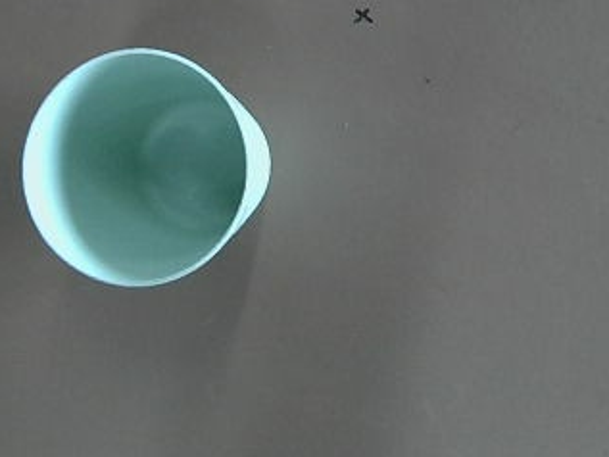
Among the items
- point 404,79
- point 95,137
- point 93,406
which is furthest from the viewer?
point 93,406

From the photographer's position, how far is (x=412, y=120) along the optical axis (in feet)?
1.171

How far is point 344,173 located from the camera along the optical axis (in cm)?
36.3

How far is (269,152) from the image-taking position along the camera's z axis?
36.7 cm

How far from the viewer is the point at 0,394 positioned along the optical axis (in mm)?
394

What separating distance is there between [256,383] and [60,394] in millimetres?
83

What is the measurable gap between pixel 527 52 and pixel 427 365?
0.133 metres

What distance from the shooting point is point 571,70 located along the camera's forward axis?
13.59 inches

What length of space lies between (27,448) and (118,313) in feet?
0.226

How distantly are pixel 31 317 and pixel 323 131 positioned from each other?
14.6 centimetres

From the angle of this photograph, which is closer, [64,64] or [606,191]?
[606,191]

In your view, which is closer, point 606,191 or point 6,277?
point 606,191

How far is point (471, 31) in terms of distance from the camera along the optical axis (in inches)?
13.78

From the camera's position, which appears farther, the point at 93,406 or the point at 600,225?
the point at 93,406

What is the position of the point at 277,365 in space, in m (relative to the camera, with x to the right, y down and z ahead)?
(-0.011, 0.056, 0.374)

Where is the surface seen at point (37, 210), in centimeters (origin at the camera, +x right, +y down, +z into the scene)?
(-8.7, -0.6, 29.7)

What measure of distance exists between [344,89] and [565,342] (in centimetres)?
13.5

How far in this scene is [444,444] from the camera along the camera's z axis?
0.366m

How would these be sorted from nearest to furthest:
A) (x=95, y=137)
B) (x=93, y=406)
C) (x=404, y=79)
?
(x=95, y=137)
(x=404, y=79)
(x=93, y=406)

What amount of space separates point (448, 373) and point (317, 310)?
0.192 ft

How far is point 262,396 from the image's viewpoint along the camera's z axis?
376 mm

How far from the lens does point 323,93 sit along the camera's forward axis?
36.2cm

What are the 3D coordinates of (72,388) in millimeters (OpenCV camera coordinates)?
(-97, 66, 388)
